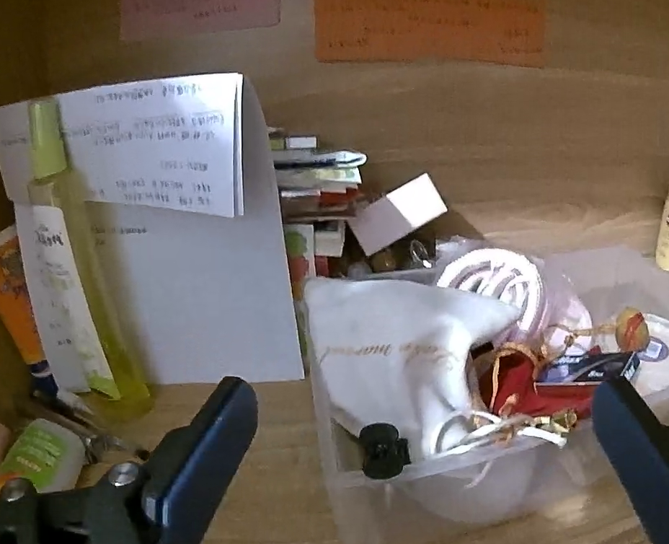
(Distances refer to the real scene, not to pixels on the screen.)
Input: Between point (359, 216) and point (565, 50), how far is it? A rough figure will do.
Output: ~252 mm
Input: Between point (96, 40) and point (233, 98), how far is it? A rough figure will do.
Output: ~252 mm
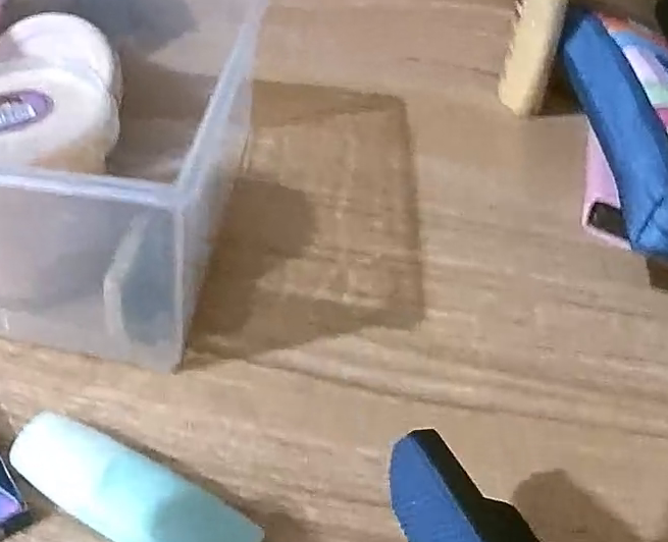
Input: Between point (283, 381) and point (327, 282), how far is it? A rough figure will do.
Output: ~48 mm
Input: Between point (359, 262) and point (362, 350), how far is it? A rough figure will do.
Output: ~44 mm
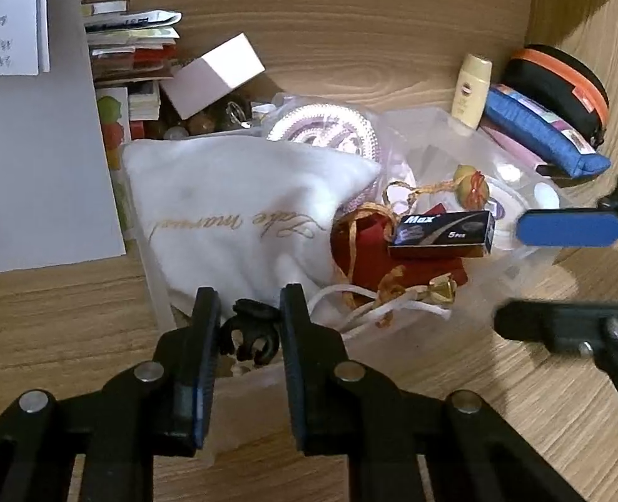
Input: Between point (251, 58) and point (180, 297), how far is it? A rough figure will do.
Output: ~195 mm
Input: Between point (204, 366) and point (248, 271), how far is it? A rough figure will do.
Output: ~45 mm
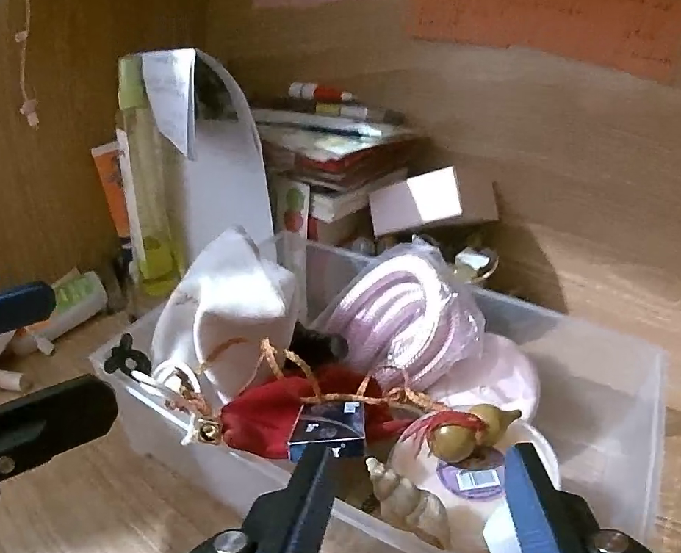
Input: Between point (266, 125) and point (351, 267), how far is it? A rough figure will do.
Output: ~139 mm
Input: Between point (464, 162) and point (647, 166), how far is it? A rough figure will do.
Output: ~143 mm
